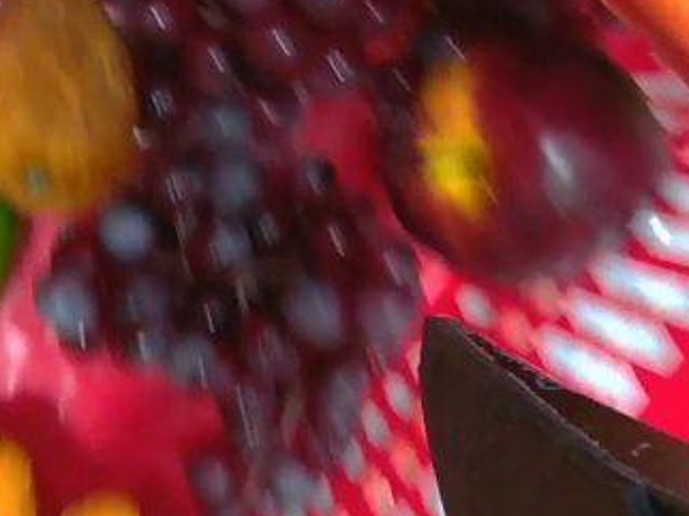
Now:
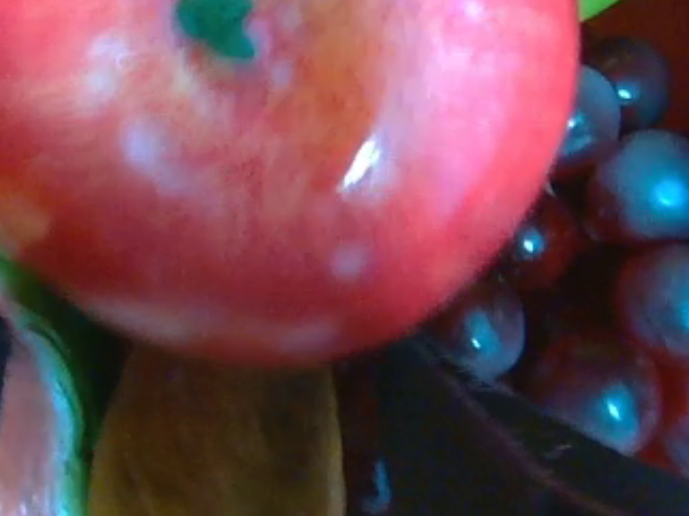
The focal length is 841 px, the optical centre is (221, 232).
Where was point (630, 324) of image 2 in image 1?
out of view
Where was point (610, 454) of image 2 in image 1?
on the gripper
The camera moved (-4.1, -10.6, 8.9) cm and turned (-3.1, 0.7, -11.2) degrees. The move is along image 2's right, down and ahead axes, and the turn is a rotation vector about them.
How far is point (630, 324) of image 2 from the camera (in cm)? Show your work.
Same point in image 1: out of view, so can't triangulate
Depth ≈ 13.6 cm
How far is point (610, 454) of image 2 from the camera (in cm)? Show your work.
Same point in image 1: it moves with the camera, so can't triangulate
Depth ≈ 8.5 cm
